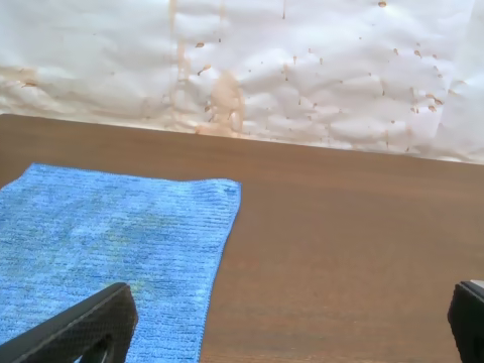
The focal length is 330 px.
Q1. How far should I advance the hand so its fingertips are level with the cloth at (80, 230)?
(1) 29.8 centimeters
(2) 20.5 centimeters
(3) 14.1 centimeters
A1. 2

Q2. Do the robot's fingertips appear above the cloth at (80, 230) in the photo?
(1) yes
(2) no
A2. 2

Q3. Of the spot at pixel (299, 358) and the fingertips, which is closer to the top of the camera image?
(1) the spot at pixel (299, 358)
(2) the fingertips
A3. 2

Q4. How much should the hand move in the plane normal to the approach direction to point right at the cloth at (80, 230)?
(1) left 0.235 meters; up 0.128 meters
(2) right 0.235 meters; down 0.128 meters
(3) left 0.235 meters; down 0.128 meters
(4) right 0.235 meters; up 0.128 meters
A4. 3

